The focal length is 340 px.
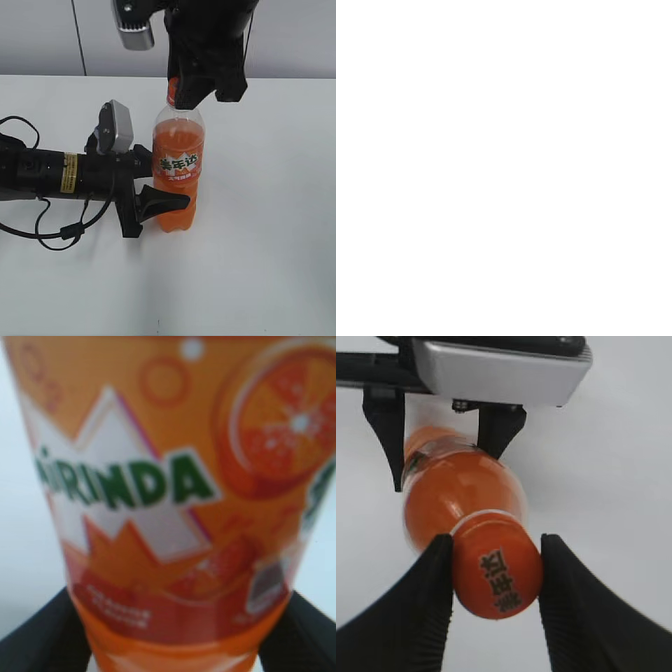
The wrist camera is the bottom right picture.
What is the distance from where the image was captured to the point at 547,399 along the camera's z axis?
0.485 ft

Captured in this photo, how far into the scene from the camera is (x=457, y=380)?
5.22 inches

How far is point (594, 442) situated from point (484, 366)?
254 millimetres

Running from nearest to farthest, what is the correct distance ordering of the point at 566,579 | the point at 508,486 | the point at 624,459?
the point at 566,579 < the point at 508,486 < the point at 624,459

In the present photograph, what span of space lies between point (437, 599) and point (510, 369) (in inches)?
3.49

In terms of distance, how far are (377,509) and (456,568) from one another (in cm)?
23.9

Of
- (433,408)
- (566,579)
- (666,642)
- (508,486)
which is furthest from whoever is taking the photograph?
(433,408)

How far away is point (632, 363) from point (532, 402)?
0.838 feet

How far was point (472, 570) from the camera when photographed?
0.11 m

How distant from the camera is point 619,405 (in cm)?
35.8

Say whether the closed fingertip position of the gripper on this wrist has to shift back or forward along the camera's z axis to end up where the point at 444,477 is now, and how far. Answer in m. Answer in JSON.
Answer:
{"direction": "forward", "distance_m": 0.031}

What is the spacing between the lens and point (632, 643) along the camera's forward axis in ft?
0.21

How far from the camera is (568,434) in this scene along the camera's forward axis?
352 mm

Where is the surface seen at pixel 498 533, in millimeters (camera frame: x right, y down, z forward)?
(-2, 9, 109)

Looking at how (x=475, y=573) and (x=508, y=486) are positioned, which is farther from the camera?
(x=508, y=486)

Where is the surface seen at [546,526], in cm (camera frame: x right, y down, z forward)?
(4.6, 2.4, 37.1)

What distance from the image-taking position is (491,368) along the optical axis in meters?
0.13

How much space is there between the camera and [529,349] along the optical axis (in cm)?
12.7

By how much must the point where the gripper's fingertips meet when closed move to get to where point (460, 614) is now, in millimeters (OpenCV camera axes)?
(-44, 97, 249)

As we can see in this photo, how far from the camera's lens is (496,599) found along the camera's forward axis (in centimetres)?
10.7

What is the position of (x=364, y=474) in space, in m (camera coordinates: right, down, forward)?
(-0.128, -0.027, 0.315)

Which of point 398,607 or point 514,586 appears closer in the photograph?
point 398,607

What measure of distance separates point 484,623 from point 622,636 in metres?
0.34

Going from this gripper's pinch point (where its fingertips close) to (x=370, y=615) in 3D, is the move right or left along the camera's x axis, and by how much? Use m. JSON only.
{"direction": "left", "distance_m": 0.026}

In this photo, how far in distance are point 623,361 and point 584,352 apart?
9.65 inches

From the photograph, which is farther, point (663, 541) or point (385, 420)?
point (663, 541)

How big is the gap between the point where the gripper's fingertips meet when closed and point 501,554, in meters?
0.02
